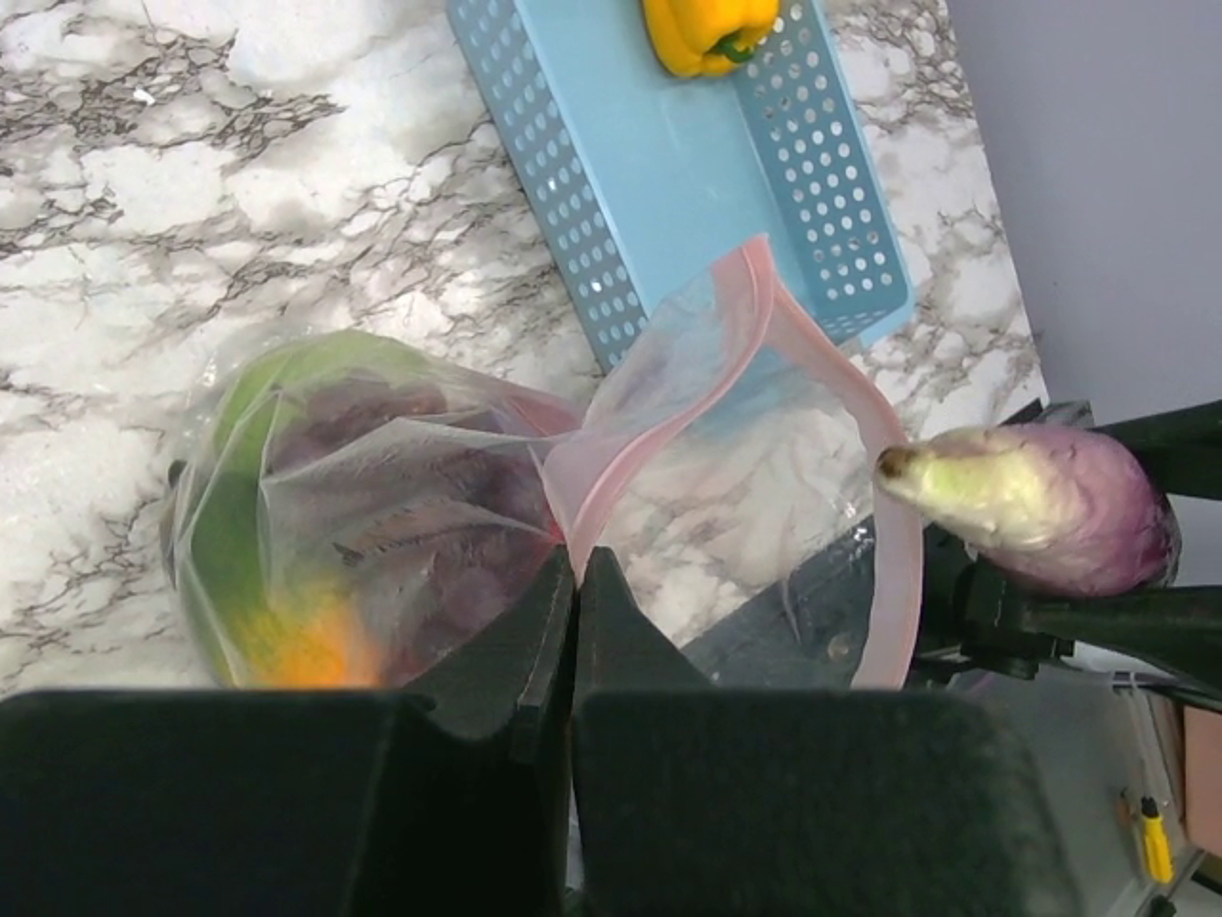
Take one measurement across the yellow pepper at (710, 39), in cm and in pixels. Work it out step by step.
Physical span ≈ 6.9 cm
Endpoints: (652, 39), (760, 39)
Span in pixels = 760 - 652 = 108 px
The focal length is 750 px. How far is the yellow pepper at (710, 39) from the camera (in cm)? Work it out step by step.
Depth = focal length * physical span / span in pixels = 750 * 6.9 / 108 = 47.9 cm
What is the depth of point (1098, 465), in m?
0.141
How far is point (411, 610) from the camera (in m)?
0.258
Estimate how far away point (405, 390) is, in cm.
28.1
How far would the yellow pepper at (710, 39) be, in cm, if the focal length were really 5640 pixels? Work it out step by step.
Depth = focal length * physical span / span in pixels = 5640 * 6.9 / 108 = 360.3 cm
